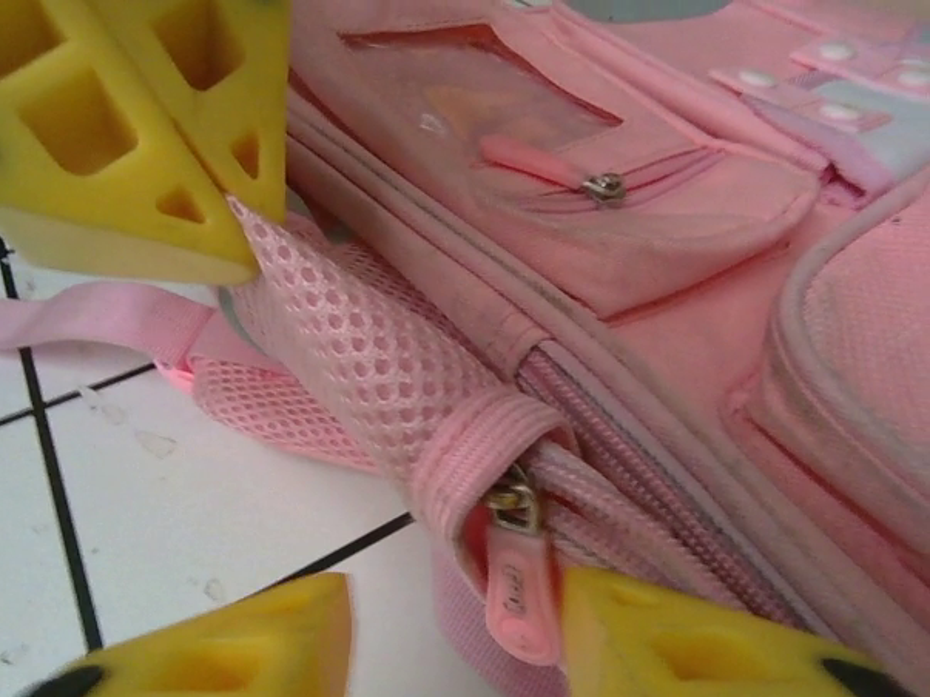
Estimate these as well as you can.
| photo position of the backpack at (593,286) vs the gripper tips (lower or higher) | higher |
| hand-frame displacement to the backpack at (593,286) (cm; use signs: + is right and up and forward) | +3, +3, +7 |
